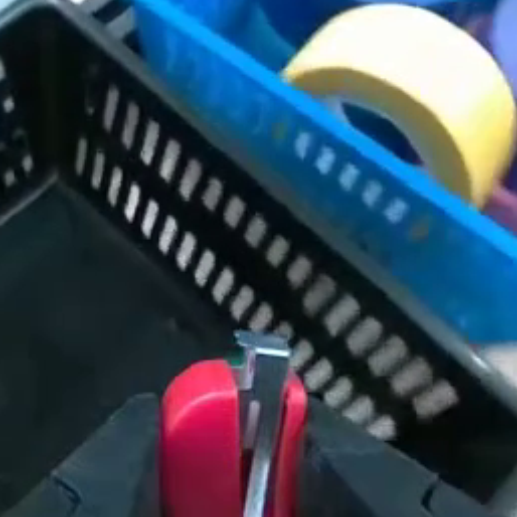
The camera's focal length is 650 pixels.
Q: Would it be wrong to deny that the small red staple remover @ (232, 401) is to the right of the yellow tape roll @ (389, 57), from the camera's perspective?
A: no
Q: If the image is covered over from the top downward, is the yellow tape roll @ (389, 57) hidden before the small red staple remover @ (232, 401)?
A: yes
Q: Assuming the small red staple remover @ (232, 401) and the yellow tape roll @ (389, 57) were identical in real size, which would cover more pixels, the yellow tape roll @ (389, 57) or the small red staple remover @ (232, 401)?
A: the small red staple remover
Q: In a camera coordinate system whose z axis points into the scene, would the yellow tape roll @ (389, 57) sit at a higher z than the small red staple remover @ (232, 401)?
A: yes
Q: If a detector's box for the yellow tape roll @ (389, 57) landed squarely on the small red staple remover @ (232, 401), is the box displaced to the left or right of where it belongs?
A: left
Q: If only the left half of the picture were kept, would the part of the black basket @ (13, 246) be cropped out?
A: no
